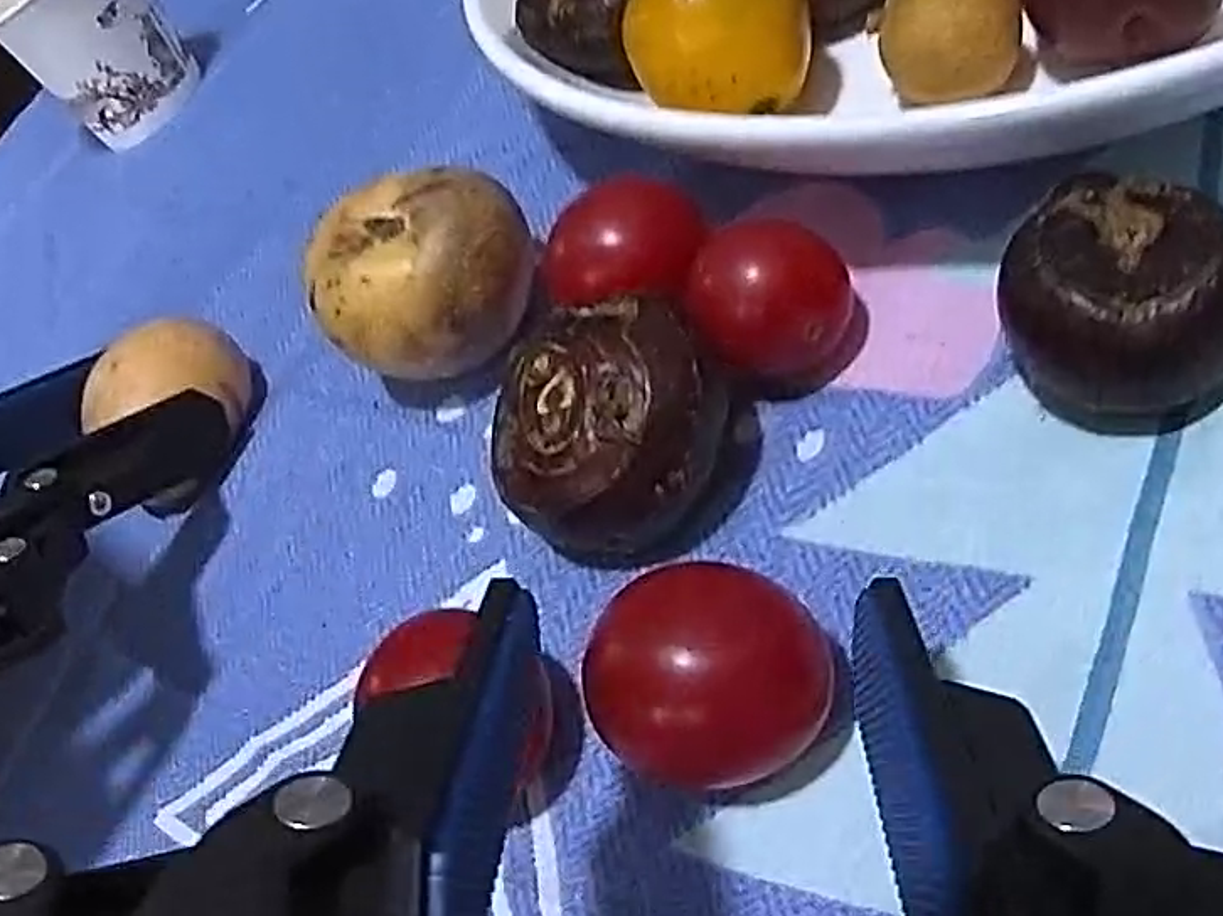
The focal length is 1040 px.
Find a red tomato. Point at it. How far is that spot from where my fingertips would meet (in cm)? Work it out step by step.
Where the fingertips would meet: at (708, 632), depth: about 12.9 cm
Red tomato: at (706, 676), depth: about 12.3 cm
Ahead = object depth - fingertip depth = 12.3 - 12.9 = -0.6 cm
Right of the fingertips: about 0.0 cm
Down from the fingertips: about 0.4 cm
Distance = sqrt(ahead^2 + right^2 + down^2) = sqrt((-0.6)^2 + 0.0^2 + 0.4^2) = 0.7 cm
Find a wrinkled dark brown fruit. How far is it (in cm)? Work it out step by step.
Location: (612, 410)
Edge pixels: (519, 516), (695, 340)
Size in pixels = sqrt((695 - 519)^2 + (516 - 340)^2) = 249 px
Actual size: about 3.9 cm
Distance from the camera = focal length * actual size / size in pixels = 1040 * 3.9 / 249 = 16.3 cm
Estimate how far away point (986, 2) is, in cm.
17.6
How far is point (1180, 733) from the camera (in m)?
0.12
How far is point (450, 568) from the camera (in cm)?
18.1
